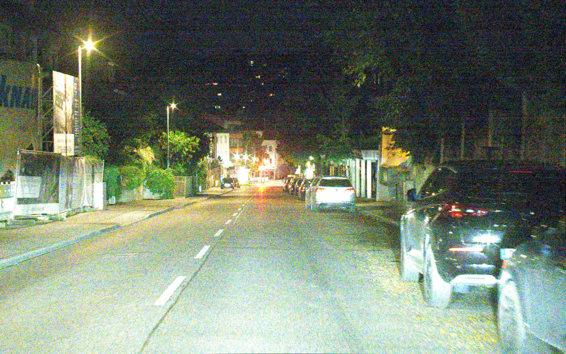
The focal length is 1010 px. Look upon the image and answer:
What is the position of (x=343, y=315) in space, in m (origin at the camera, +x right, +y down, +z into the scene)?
(0.65, 1.45, 10.41)

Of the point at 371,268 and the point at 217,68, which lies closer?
the point at 371,268

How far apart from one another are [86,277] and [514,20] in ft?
31.0

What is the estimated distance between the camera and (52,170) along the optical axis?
1128 inches

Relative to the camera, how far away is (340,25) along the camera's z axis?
48.8m

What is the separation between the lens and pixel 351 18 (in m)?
47.2

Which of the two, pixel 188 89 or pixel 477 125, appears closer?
pixel 477 125

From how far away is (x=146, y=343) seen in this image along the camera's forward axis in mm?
8670

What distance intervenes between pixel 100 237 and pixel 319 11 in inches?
1180

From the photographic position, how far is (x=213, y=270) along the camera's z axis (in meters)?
15.2

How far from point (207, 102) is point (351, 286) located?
59488 millimetres

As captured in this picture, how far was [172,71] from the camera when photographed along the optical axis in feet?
230

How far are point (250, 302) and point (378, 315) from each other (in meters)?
1.64

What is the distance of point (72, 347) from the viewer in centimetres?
858

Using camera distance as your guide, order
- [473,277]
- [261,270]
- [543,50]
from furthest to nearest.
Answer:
1. [543,50]
2. [261,270]
3. [473,277]

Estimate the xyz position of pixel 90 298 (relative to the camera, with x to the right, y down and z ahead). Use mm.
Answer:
(-2276, 1487, 12051)

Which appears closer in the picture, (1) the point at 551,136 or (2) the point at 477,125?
(1) the point at 551,136

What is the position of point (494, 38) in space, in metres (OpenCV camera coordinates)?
(3.96, -2.48, 18.71)

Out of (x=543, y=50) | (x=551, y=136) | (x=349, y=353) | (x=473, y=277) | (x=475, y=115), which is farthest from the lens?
(x=475, y=115)

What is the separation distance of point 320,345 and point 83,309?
3.51 m

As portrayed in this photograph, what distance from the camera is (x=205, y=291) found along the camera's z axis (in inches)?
500

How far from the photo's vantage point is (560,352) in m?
6.78

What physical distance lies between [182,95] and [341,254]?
2200 inches
